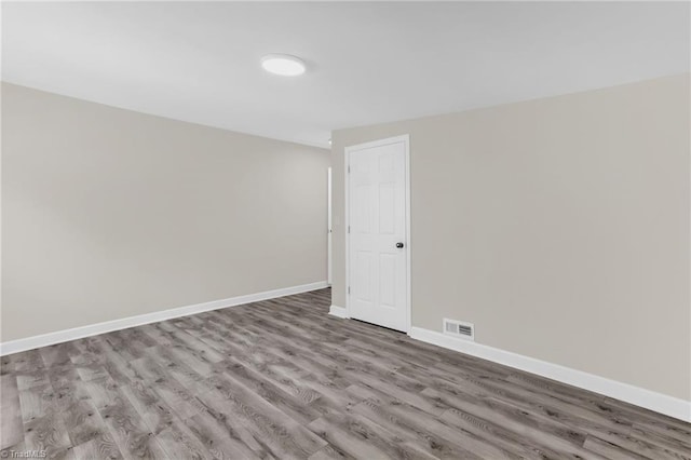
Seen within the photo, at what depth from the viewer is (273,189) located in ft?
17.3

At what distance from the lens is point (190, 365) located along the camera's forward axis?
2.90 meters

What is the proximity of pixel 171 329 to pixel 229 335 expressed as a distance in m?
0.73

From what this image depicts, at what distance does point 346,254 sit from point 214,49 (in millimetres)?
2762

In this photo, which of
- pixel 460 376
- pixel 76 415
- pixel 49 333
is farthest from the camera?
pixel 49 333

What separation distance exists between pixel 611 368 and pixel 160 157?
4938 mm

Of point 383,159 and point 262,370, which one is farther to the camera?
point 383,159

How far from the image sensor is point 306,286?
5723 mm

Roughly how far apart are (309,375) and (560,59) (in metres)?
2.93

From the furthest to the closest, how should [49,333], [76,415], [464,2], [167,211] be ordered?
1. [167,211]
2. [49,333]
3. [76,415]
4. [464,2]

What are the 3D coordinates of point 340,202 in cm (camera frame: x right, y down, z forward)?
(-6, -37, 442)

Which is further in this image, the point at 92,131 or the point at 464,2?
the point at 92,131

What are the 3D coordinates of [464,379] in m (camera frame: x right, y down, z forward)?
(0.96, 1.21, 2.69)

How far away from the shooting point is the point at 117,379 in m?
2.64

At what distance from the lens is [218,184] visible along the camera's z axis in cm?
462

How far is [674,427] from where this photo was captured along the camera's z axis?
2.12 metres

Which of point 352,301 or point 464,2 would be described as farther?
point 352,301

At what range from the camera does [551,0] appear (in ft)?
5.34

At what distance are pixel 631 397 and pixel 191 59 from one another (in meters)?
3.98

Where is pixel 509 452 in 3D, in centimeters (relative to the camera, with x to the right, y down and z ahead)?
(91, 124, 185)

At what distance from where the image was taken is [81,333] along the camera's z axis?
351cm

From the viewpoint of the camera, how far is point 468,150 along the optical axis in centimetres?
325

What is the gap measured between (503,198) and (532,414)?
174cm
